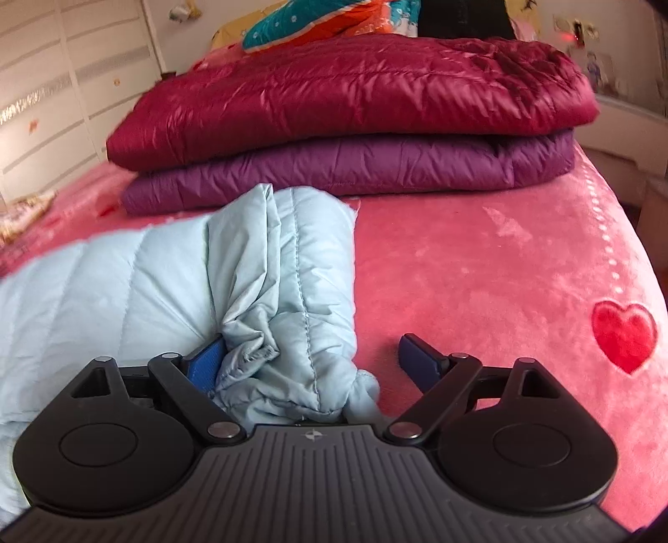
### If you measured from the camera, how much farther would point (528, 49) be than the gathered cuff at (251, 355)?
9.7 centimeters.

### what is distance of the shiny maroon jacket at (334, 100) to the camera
19.8 centimeters.

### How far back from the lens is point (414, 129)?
21.2 centimeters.

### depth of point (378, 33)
70.6 centimeters.

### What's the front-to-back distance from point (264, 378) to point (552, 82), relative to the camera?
6.0 centimeters.

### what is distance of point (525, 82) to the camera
18.4 centimeters.

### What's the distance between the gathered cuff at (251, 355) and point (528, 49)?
37.8 centimeters.

